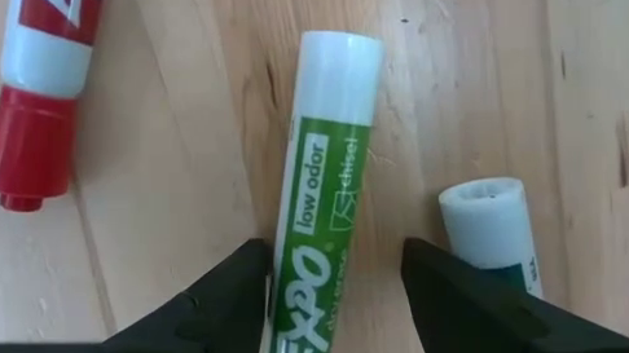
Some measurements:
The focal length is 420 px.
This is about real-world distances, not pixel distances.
[request] what is distance between point 482,195 and point 17,56
[reply] 9.9 cm
[request] Point 528,304: more than 4 cm from the lens or not? Answer yes or no.
[reply] yes
[request] Of point 610,326 and point 17,56, is the latter farther from the camera? Answer yes or no.
[reply] no
[request] Estimate the real-world distance between point 528,304 and point 331,316.
[reply] 4.0 cm
[request] Please tell me the depth of point 482,195 as seen from the camera.
[reply] 9.3 cm
[request] So how far away from us is point 531,36 in this picture?
[reply] 9.5 cm
[request] distance point 475,149 and point 531,36
[reply] 2.7 cm
[request] More than 20 cm between the camera and point 475,149? Answer yes or no.
[reply] no
